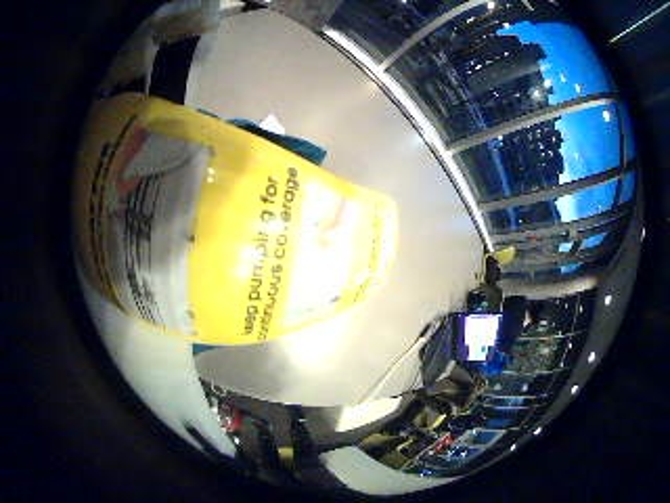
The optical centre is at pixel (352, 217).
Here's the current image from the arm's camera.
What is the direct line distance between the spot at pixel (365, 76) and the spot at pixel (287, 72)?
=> 320 millimeters.
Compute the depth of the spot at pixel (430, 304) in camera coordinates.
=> 474 millimeters.
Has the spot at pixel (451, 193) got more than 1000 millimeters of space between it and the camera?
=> Nope.
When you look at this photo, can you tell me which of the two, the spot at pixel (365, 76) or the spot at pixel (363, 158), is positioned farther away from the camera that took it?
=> The spot at pixel (365, 76).
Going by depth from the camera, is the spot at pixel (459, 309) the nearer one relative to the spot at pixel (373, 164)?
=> Nope.
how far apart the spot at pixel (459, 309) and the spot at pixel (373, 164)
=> 812 millimeters.
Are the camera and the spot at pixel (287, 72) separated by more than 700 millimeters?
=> Nope.
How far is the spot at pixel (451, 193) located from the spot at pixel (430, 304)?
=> 527 millimeters.
